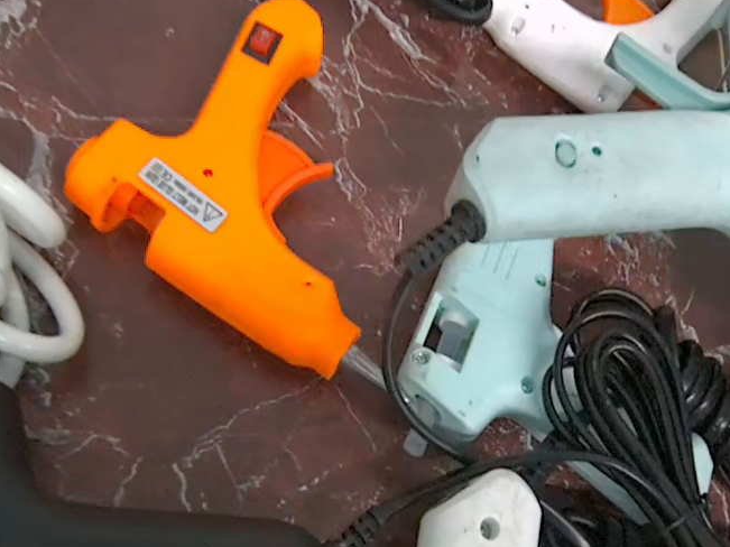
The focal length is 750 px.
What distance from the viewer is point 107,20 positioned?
296 mm

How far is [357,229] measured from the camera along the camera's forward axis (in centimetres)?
28.6

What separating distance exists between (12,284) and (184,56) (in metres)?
0.109

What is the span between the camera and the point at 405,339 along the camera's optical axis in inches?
10.66

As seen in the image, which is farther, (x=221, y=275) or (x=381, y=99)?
(x=381, y=99)

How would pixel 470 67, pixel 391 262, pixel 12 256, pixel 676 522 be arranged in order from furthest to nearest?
pixel 470 67
pixel 391 262
pixel 12 256
pixel 676 522

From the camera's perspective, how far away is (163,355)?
0.811 ft

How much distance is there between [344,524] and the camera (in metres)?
0.238

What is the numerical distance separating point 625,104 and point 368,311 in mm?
150

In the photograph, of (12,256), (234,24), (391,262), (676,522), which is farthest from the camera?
(234,24)

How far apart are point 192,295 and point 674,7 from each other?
252mm

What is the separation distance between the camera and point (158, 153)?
0.253 m

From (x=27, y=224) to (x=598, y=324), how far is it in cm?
17.5

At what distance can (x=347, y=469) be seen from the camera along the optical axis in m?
0.246

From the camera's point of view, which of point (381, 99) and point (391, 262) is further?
point (381, 99)

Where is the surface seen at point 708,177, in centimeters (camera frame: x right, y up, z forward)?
(10.7, 2.7, 23.4)

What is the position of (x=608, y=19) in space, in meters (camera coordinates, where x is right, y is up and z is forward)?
(0.111, 0.105, 0.352)

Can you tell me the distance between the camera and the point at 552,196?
0.229 metres

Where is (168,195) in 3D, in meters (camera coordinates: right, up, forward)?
(-0.061, 0.021, 0.246)

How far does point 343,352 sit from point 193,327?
51 millimetres

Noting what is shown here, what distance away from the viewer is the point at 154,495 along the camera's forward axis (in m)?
0.228

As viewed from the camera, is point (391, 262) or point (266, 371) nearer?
point (266, 371)

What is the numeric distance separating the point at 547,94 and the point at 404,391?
162 mm
